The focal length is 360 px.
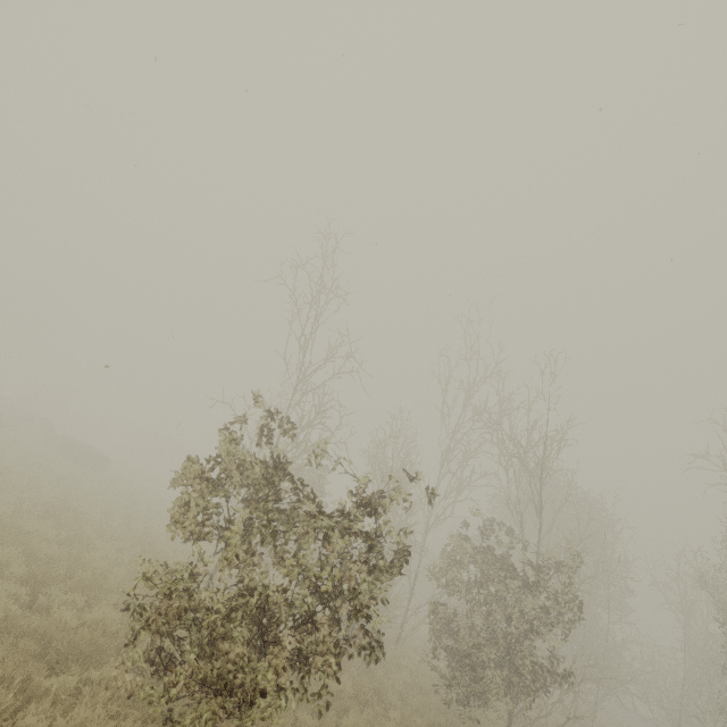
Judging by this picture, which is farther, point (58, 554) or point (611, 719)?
point (611, 719)

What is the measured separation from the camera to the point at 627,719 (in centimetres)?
2444

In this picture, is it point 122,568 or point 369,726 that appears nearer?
point 369,726

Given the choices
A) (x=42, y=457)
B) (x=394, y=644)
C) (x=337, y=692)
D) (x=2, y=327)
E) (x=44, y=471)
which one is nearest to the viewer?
(x=337, y=692)

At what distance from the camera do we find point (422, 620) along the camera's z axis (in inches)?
662

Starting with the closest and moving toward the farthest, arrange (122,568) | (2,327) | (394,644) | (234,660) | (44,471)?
(234,660) < (122,568) < (394,644) < (44,471) < (2,327)

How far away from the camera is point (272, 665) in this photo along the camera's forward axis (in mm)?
4020

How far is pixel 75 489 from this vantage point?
1767 centimetres

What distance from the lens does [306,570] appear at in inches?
206

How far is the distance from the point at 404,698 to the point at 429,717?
1261 mm

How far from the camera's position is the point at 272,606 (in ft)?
16.9

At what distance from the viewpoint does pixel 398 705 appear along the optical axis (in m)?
9.58

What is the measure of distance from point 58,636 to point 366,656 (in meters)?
5.10

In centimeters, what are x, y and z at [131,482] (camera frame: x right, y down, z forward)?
(-1777, 908, 2781)

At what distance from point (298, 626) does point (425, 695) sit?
31.5ft

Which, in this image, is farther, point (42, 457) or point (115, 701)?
point (42, 457)

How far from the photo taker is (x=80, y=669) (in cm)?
570

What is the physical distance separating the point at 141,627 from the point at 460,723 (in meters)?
10.4

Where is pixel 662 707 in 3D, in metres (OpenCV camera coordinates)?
(15.14, 17.38, 18.39)

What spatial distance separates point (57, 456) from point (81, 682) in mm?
24564

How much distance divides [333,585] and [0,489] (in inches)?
577

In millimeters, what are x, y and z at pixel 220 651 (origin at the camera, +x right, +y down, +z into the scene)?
(-1674, 3382, 4270)
